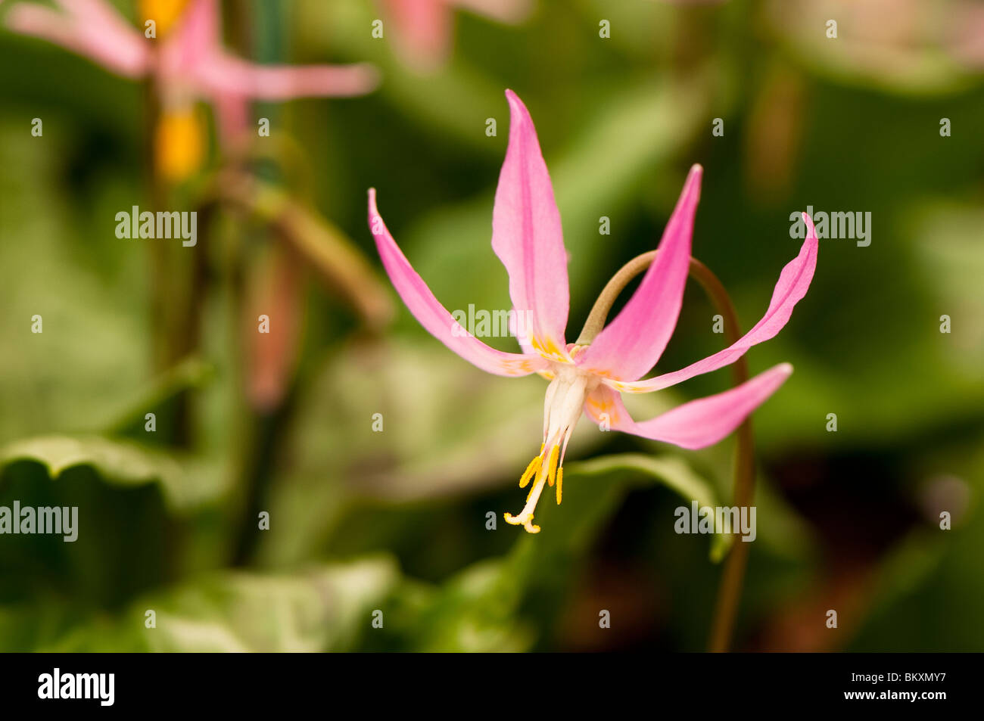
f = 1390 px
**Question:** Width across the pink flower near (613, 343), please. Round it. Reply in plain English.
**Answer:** The width across the pink flower near (613, 343) works out to 2 inches.

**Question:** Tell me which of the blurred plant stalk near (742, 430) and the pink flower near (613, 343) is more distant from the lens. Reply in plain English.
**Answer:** Seen from the camera, of the blurred plant stalk near (742, 430) and the pink flower near (613, 343) the further one is the blurred plant stalk.

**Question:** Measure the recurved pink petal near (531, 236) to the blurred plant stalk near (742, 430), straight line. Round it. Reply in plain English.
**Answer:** Between the recurved pink petal near (531, 236) and the blurred plant stalk near (742, 430), the distance is 2 inches.

